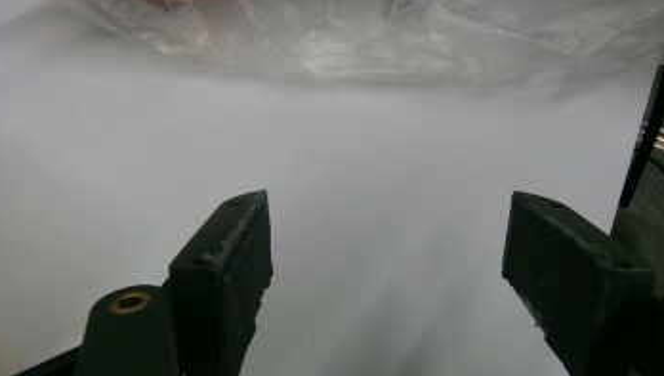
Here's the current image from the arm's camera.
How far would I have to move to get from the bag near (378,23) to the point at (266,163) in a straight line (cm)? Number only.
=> 12.6
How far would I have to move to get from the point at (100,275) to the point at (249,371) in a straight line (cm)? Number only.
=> 7.0
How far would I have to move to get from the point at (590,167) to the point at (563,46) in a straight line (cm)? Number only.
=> 9.3
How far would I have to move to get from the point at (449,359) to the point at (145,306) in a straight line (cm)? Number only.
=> 10.6
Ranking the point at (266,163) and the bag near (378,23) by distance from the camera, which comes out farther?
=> bag near (378,23)
